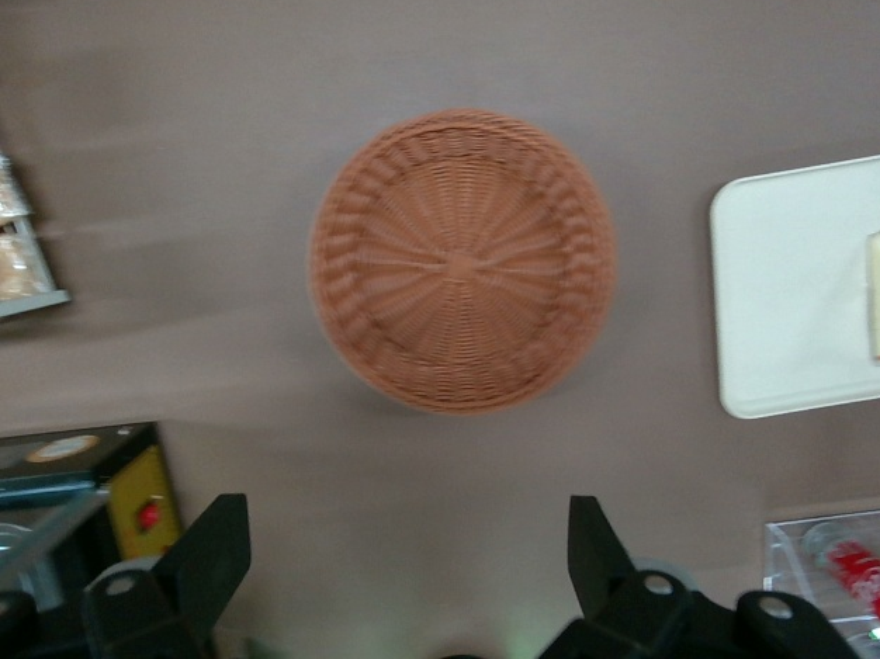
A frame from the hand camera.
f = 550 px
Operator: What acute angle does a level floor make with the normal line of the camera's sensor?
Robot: About 77°
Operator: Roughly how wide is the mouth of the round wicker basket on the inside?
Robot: About 275 millimeters
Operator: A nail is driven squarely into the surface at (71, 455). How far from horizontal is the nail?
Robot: About 0°
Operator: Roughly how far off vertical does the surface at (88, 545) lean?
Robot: About 42°
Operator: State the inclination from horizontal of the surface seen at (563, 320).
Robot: About 49°
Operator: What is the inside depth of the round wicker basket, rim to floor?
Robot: About 44 millimeters
